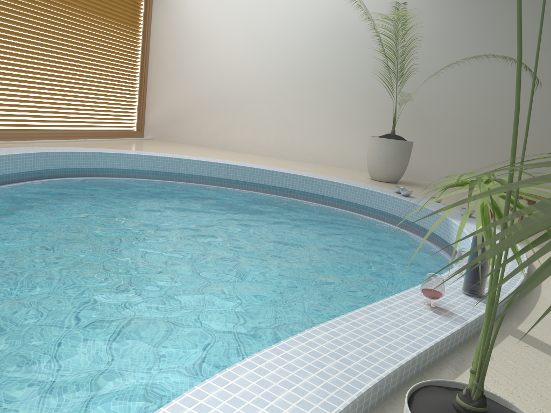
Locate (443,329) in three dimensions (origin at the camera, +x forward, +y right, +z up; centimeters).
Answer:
(187, 66, -48)

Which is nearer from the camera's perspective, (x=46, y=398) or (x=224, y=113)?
(x=46, y=398)

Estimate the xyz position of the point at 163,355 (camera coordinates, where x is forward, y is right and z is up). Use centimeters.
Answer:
(207, -49, -65)

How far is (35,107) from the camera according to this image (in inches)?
283

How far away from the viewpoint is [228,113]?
29.1 feet

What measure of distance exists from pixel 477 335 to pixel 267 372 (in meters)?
1.10

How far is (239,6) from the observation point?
851 cm

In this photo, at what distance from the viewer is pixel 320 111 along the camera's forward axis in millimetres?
8347

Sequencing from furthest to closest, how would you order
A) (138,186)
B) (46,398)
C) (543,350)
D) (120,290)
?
(138,186), (120,290), (543,350), (46,398)

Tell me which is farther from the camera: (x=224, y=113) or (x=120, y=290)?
(x=224, y=113)

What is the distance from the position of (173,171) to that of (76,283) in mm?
3772

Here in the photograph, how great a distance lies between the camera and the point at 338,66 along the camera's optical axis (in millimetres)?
8139

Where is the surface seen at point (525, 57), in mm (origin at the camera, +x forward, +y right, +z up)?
(7258, 3802, 2263)

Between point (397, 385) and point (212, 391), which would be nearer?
point (212, 391)

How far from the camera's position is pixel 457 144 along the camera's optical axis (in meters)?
7.74

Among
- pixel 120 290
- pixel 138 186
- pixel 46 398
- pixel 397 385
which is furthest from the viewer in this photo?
pixel 138 186

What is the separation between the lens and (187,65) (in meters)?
8.99

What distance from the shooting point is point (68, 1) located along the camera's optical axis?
289 inches

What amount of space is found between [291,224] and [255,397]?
3557mm

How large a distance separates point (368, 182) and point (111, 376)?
18.1 ft

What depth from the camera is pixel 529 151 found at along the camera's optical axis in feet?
24.4

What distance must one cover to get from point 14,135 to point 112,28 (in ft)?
9.90

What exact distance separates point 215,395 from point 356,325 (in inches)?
28.2
